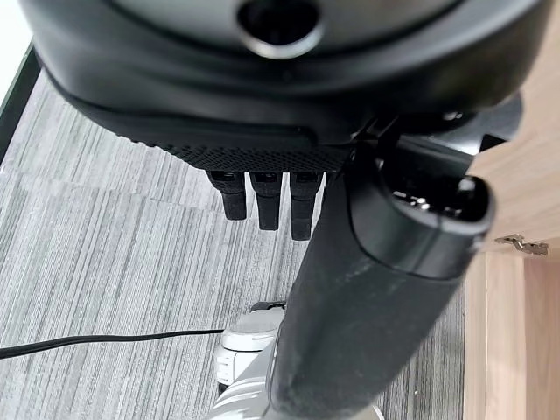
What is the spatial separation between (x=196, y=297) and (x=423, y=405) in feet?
1.929

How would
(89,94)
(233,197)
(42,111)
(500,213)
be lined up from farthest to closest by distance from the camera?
(42,111)
(500,213)
(233,197)
(89,94)

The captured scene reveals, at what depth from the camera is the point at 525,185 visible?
0.445m

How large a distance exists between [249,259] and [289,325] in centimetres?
58.2

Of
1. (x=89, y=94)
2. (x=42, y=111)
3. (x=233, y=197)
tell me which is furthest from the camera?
(x=42, y=111)

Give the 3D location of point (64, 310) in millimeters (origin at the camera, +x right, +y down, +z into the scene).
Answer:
(-493, 196, 575)

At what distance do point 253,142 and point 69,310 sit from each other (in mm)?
730

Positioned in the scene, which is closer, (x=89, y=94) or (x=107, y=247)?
(x=89, y=94)

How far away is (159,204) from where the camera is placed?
651 mm

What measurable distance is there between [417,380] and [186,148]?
76.7 cm

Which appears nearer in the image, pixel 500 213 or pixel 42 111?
pixel 500 213

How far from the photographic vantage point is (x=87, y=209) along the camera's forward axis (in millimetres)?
628

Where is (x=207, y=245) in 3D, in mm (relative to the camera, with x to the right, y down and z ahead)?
(-204, 62, 643)

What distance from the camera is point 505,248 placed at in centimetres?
63.1

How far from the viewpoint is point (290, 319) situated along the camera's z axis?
7.8cm

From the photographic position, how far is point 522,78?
1.99 inches

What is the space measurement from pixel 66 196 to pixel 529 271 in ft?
3.695

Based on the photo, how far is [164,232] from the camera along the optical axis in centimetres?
63.8

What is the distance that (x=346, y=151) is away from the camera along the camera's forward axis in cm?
6.9

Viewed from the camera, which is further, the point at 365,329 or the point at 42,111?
the point at 42,111

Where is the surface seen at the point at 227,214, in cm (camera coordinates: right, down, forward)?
(-4.3, -0.3, 17.9)

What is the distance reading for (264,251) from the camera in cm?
65.6
